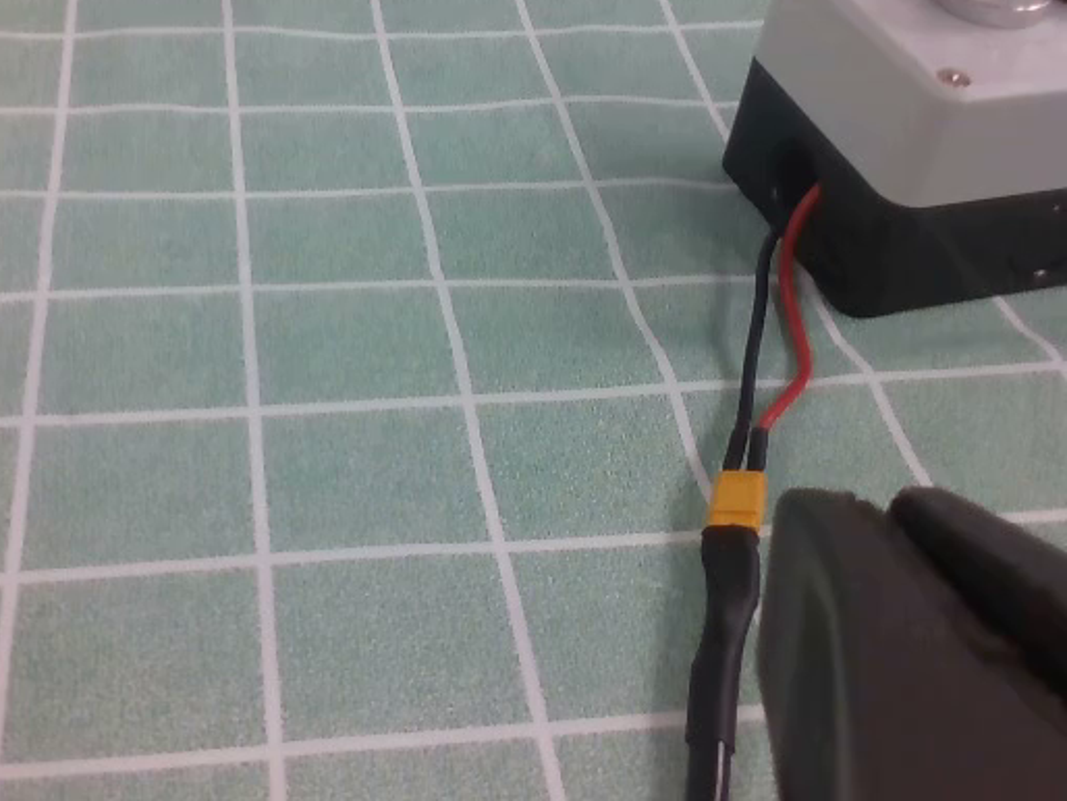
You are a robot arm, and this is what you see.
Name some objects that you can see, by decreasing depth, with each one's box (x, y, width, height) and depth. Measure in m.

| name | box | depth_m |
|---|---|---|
| black cable | [722, 230, 59, 239] | 0.277 |
| black cable | [683, 525, 77, 276] | 0.251 |

